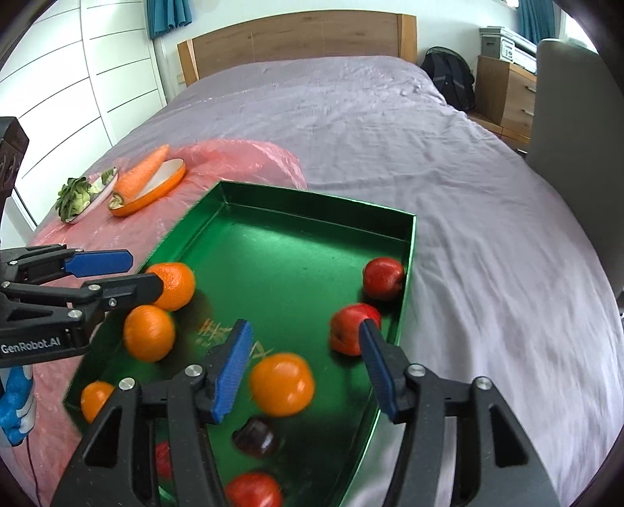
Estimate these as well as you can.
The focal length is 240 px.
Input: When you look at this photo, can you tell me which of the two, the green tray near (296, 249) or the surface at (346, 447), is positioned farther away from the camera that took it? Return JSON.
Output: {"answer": "green tray near (296, 249)"}
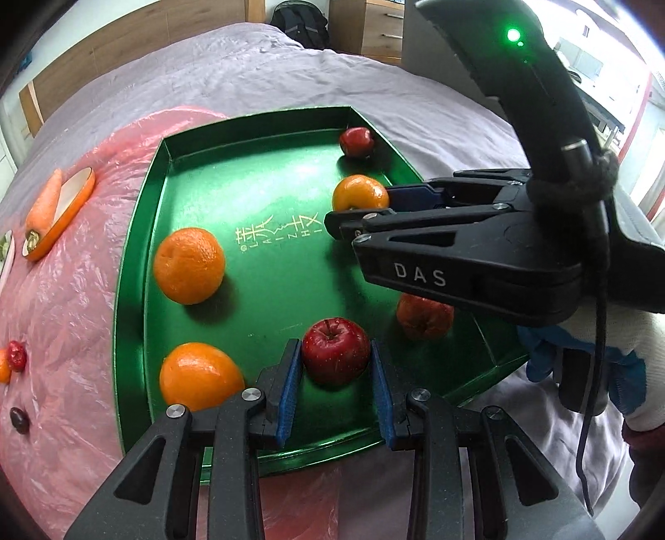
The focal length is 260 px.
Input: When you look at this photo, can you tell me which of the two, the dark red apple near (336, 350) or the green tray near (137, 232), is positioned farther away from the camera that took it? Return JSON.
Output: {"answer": "green tray"}
